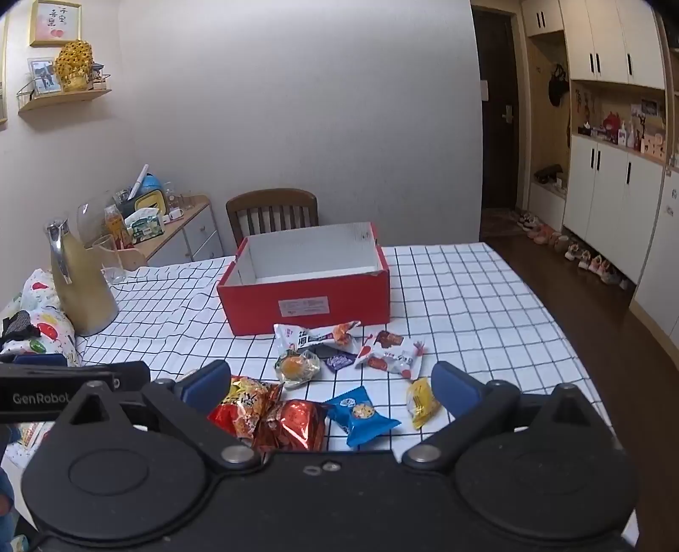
Prompt: camera to the point at (541, 204) distance pls
Response: 2419 millimetres

Prompt: camera to the point at (452, 330) distance pls
Response: 499 millimetres

Prompt: camera to the point at (438, 241) distance pls
Response: 1470 millimetres

Prompt: camera to the point at (373, 330) distance pls
Response: 528 millimetres

Prompt: camera to the point at (488, 401) distance pls
Response: 76 millimetres

Prompt: camera to the point at (331, 57) distance pls
Response: 1043 millimetres

Prompt: Measure the point at (488, 401) to the point at (541, 204), straight line.
Response: 3141 millimetres

Prompt: Measure how far the point at (331, 57) and the point at (570, 271) are from each other.
Response: 2139 millimetres

